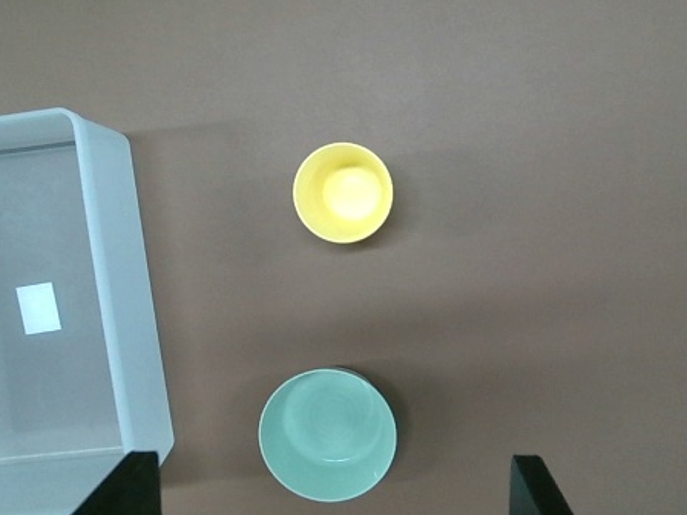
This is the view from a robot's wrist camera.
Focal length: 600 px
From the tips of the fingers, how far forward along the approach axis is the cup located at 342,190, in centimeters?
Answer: 37.8 cm
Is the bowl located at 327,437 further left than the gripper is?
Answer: Yes
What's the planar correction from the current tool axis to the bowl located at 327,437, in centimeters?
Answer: 3.6 cm left, then 15.8 cm down
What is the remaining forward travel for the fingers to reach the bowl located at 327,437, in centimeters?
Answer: 38.2 cm
